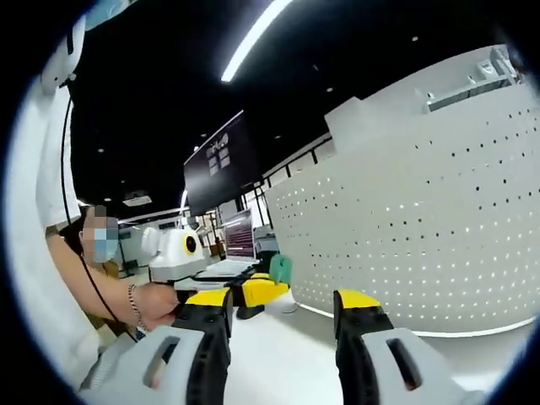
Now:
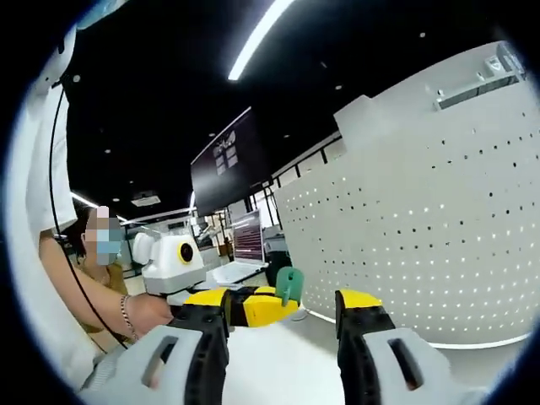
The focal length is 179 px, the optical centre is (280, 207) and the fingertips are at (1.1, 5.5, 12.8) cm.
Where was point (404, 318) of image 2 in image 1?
[398, 308]
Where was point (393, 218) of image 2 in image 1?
[383, 213]
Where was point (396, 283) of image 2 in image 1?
[388, 275]
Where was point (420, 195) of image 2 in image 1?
[409, 191]
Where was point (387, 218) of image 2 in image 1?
[377, 212]
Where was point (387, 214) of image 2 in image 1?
[377, 209]
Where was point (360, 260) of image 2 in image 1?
[352, 253]
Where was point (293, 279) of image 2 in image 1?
[284, 265]
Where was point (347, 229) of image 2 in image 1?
[337, 224]
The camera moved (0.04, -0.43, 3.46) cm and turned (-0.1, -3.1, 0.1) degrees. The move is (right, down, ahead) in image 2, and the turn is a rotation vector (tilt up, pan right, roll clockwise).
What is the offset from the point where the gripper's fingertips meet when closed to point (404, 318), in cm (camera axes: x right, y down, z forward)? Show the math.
Same point in image 1: (398, 308)
Lens distortion: too large to triangulate
Estimated depth ≈ 21.1 cm
Right of the camera ≈ 21.9 cm
Down from the camera ≈ 19.6 cm
Offset = (right, down, depth) − fingertips = (21.9, 19.6, 21.1) − (1.1, 5.5, 12.8) = (20.8, 14.1, 8.3) cm
Is that point where the fingertips would close? no
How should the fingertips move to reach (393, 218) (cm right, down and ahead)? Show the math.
Same point in image 1: (383, 213)
Lens distortion: too large to triangulate
Estimated depth ≈ 22.7 cm
Right of the camera ≈ 16.8 cm
Down from the camera ≈ 1.7 cm
Offset = (right, down, depth) − fingertips = (16.8, 1.7, 22.7) − (1.1, 5.5, 12.8) = (15.7, -3.8, 9.9) cm
Is that point where the fingertips would close? no
